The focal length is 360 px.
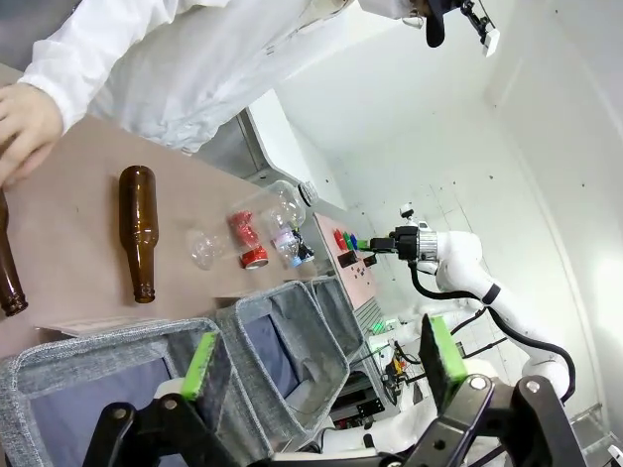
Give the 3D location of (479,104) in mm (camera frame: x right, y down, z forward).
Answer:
(1754, -1349, 3305)

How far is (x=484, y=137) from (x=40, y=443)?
12.530 ft

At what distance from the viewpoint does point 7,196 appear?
27.9 centimetres

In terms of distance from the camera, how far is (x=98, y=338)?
257 mm

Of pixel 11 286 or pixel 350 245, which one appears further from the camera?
pixel 350 245

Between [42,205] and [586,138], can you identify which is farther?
[586,138]

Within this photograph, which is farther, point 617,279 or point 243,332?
point 617,279

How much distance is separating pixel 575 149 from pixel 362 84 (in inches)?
71.46

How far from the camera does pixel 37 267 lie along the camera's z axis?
0.291 m

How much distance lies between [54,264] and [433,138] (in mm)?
3618

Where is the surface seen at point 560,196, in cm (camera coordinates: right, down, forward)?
(227.5, -34.1, 271.4)

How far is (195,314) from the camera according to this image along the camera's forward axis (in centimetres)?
52.4

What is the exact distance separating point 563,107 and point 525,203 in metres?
1.115

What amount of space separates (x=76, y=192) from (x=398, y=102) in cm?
304.0

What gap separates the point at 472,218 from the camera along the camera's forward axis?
10.739ft

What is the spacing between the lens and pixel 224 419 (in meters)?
0.411

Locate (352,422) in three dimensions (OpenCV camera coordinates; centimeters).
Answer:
(26.0, 118.6, 202.8)

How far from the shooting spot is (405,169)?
3.529 meters

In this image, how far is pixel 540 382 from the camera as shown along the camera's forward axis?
0.083 meters

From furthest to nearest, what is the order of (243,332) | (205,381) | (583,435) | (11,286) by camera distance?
(583,435) > (243,332) > (11,286) > (205,381)

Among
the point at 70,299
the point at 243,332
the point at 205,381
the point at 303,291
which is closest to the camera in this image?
the point at 205,381

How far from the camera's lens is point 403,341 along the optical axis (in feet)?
6.416

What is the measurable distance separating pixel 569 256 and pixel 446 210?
1.359 meters
